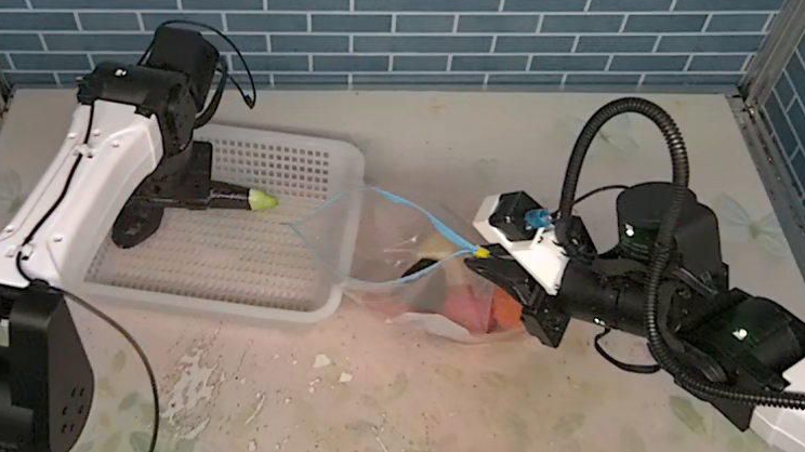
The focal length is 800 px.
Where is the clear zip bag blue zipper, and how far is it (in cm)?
(391, 258), 98.5 cm
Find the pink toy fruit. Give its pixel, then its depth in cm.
(474, 305), 79.3 cm
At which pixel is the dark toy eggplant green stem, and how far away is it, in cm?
(219, 195), 106.0 cm
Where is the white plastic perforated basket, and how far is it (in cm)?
(265, 265), 54.5 cm
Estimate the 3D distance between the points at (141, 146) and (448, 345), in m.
0.500
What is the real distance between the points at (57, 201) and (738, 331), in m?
0.480
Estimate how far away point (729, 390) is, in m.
0.547
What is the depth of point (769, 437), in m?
0.535
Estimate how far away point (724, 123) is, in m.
1.227
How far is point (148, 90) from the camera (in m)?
0.637
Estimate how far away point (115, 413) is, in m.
0.909
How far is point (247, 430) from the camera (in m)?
0.897
